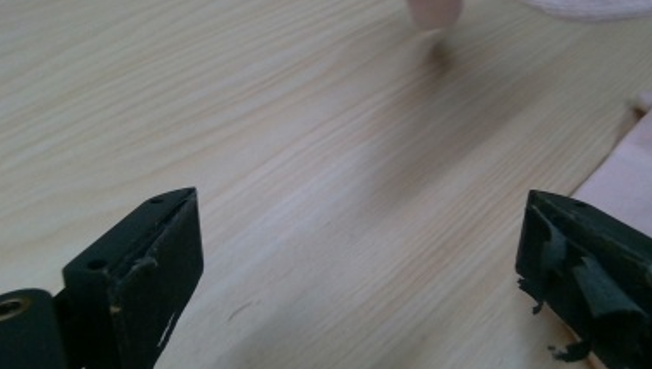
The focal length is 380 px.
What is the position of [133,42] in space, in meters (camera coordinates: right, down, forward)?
(-0.109, -0.081, 0.212)

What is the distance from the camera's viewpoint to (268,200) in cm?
15.4

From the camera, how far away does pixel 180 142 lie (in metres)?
0.171

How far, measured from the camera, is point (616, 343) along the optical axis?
0.063 metres

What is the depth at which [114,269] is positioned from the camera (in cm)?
6.1

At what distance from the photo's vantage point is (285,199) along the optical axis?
0.508ft

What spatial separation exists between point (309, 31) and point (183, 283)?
0.182m

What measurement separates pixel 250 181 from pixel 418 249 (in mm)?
74

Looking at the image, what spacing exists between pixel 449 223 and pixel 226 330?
9.3 cm

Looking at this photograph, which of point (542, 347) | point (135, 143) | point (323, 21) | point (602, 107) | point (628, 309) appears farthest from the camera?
point (323, 21)

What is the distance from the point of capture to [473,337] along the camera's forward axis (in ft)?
0.411

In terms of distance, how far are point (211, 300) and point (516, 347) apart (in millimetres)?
105

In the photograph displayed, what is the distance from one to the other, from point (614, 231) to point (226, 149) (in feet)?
0.467

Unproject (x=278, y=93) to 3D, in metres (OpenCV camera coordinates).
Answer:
(-0.024, -0.046, 0.191)

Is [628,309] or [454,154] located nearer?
[628,309]

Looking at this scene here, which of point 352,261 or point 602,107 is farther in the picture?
point 602,107

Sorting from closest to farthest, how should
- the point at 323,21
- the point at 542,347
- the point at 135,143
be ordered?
the point at 542,347 < the point at 135,143 < the point at 323,21

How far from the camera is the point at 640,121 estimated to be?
0.188 meters

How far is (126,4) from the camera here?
23.4cm

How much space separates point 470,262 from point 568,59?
0.157 metres

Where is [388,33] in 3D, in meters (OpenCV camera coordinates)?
(0.038, -0.092, 0.228)

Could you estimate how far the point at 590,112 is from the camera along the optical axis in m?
0.193

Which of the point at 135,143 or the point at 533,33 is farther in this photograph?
the point at 533,33
